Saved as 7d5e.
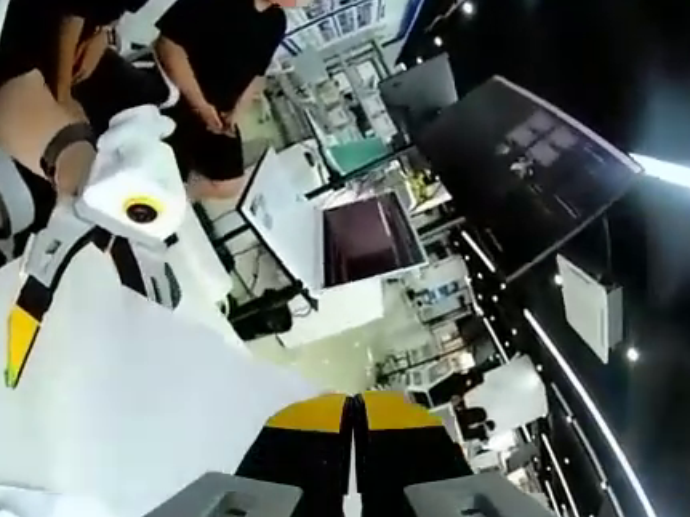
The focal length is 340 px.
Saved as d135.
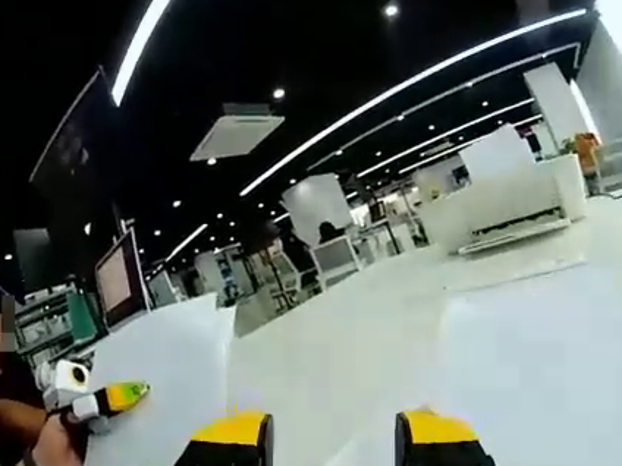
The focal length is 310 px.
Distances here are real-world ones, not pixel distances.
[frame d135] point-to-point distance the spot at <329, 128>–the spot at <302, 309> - 4.0 metres.
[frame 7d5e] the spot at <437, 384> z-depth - 3.4 metres.
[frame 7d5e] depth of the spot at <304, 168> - 1.8 metres.
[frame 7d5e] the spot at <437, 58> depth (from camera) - 1.3 metres.
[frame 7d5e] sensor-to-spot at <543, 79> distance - 2.4 metres.
